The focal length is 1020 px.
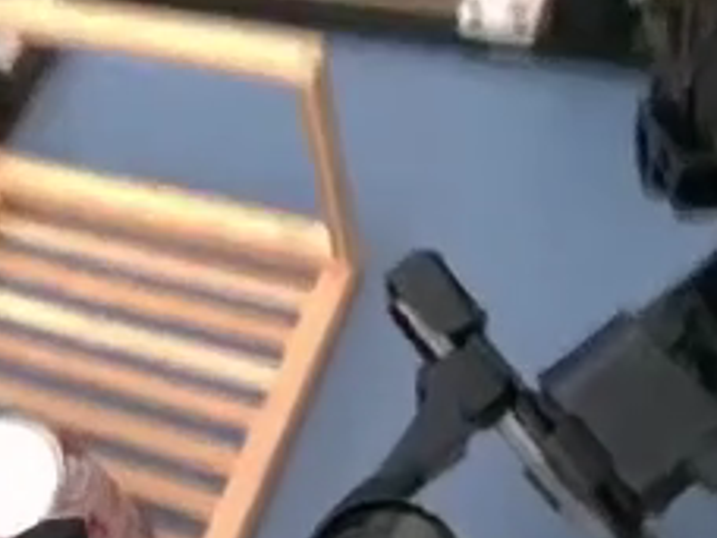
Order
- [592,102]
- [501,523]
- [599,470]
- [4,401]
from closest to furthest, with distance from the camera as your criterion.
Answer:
[599,470] → [501,523] → [4,401] → [592,102]

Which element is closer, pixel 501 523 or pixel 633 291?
pixel 501 523

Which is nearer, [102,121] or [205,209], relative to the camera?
[205,209]

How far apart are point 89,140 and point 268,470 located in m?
0.29

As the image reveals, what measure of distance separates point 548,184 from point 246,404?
227mm

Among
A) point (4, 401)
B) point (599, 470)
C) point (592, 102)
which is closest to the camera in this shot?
point (599, 470)

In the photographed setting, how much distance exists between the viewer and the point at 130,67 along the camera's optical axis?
2.396 ft

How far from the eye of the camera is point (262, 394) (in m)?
0.56

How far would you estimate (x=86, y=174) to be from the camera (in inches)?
26.55

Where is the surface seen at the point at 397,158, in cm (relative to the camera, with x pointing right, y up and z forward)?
(2.4, 6.7, 65.4)

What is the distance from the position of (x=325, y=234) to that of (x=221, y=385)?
10.4cm

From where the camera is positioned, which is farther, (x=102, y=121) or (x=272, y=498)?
(x=102, y=121)

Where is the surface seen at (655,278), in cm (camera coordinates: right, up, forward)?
(16.6, -0.7, 57.9)

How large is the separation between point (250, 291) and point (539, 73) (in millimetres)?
242

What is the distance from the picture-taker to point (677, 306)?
0.36 m

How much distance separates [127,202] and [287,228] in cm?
10.4

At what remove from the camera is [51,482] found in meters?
0.41

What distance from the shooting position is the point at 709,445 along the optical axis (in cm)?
31.0

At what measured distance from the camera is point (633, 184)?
2.035ft

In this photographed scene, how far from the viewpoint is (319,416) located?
55.1 centimetres

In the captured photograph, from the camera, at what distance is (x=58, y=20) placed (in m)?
0.50

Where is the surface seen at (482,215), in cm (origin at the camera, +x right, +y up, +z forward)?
(7.3, 3.0, 61.9)

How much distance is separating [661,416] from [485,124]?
0.37 metres
